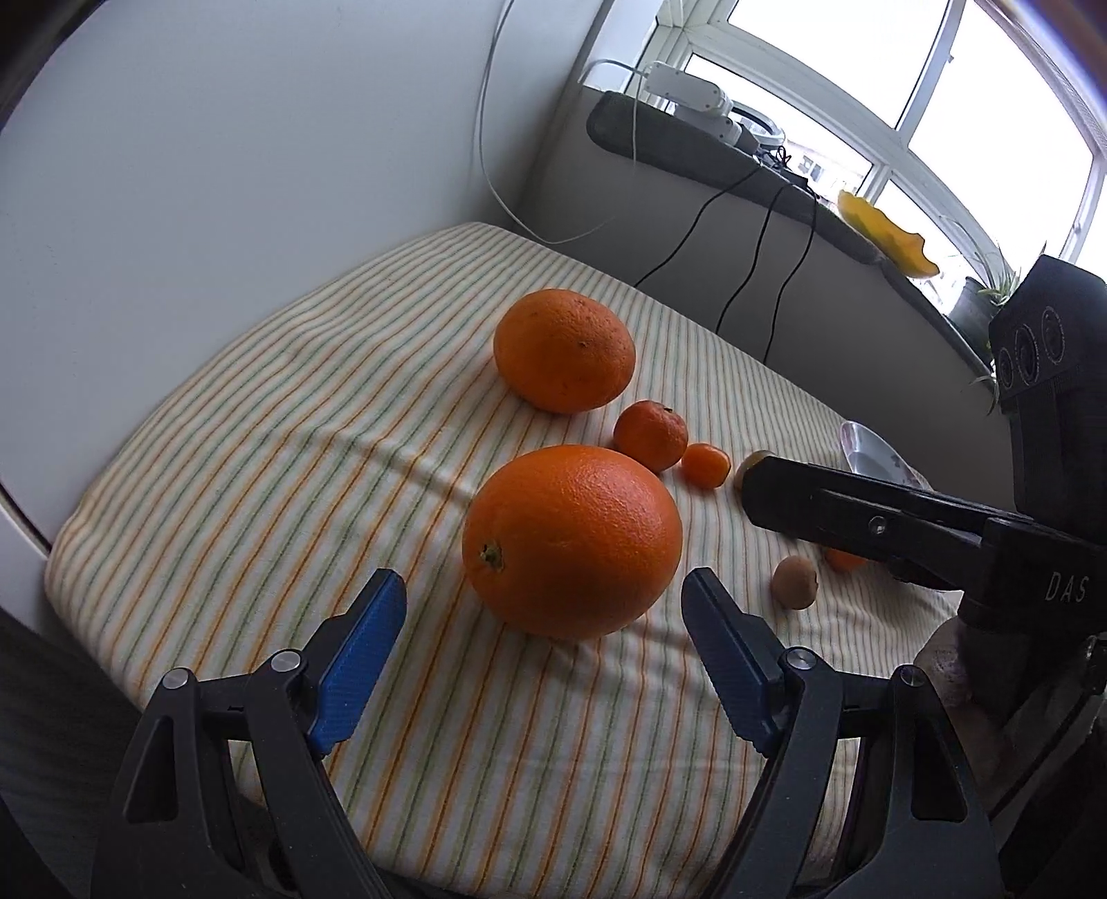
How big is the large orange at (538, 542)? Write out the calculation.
Real span ≈ 6.7 cm
Edges: (462, 542), (681, 542)
Span in the image = 681 - 462 = 219 px
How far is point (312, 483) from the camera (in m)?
0.151
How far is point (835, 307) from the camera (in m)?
0.467
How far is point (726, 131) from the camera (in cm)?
39.2
